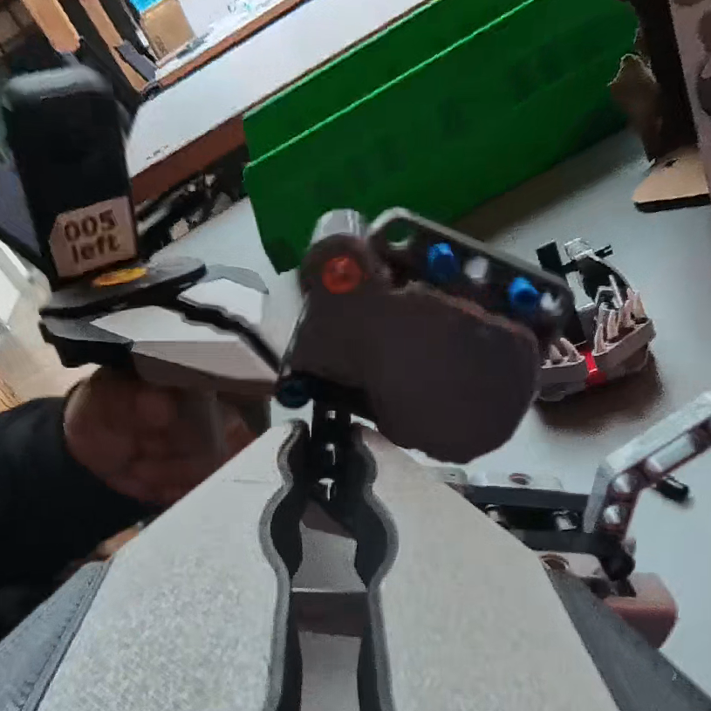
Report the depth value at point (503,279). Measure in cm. I'd estimate 13.5 cm.
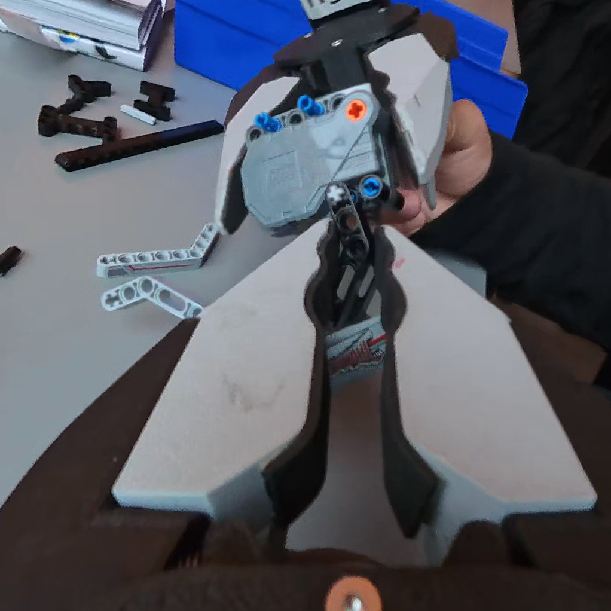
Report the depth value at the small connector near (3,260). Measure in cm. I'd estimate 21.4 cm.
